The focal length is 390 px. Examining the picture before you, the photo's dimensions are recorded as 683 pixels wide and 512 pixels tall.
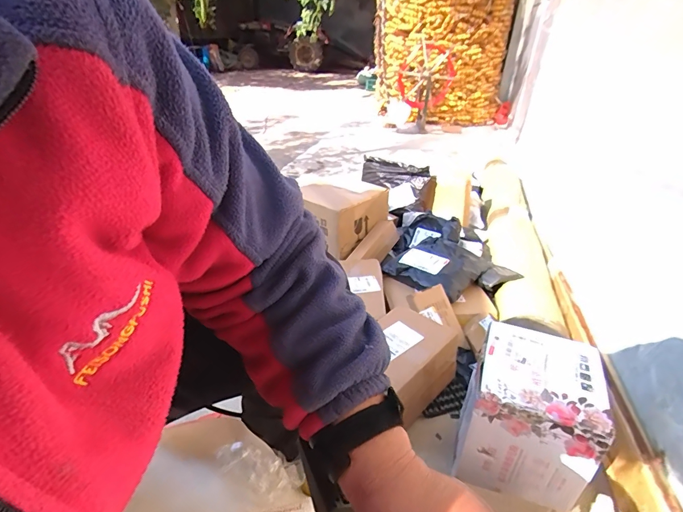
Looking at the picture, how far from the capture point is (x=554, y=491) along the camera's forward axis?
0.567 meters

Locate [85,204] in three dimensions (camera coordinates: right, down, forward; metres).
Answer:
(-0.091, -0.018, 0.139)

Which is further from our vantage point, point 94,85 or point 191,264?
point 191,264

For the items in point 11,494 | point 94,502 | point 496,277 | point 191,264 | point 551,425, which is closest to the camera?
point 11,494

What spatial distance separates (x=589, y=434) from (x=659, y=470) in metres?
0.207

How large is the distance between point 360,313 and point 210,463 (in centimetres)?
41.4

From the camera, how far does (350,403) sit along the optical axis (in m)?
0.289

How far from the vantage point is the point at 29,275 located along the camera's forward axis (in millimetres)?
138

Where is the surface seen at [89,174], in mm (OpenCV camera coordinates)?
(-91, -29, 140)

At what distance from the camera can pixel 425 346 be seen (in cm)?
84.5

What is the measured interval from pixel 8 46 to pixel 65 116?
0.081ft

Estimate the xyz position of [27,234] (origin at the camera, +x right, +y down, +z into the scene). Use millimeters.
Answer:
(-106, -7, 132)

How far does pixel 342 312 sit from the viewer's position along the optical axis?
1.052 ft

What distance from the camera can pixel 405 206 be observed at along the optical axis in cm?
154.9

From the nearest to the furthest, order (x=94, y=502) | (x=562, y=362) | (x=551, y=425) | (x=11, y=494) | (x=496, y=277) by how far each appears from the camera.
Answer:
1. (x=11, y=494)
2. (x=94, y=502)
3. (x=551, y=425)
4. (x=562, y=362)
5. (x=496, y=277)

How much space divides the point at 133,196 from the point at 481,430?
585 millimetres

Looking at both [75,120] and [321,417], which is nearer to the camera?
[75,120]

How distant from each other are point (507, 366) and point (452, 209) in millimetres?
1039

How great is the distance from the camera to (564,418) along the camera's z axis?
508 mm

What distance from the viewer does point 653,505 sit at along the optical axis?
54.8cm

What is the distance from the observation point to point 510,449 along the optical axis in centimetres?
57.2

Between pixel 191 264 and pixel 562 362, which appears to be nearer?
pixel 191 264

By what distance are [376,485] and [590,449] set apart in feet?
1.316
